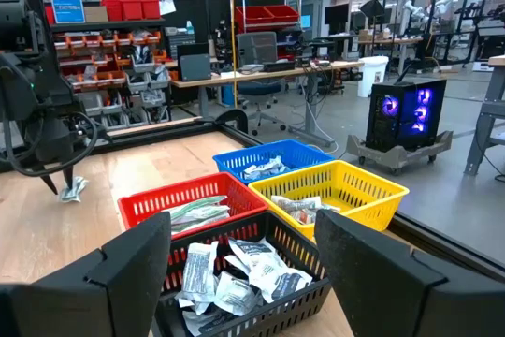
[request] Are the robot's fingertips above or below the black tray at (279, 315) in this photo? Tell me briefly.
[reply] In the photo, the robot's fingertips are above the black tray at (279, 315).
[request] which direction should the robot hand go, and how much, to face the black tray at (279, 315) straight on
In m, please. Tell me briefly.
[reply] Slide 0.04 m right and 0.14 m down.
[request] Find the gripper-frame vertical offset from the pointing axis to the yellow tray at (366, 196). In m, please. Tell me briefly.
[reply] Move the gripper 0.11 m down.
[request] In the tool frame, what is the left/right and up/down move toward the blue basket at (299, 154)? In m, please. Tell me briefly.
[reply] Shift 0.13 m right and 0.10 m down.
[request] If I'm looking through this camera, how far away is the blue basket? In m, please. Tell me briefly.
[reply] Close to 0.50 m.
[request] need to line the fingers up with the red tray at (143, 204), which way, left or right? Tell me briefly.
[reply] Should be left.
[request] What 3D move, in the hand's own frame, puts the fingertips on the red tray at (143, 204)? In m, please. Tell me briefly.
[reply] It's 0.10 m left, 0.12 m down and 0.25 m forward.
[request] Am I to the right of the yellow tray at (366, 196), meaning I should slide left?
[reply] No
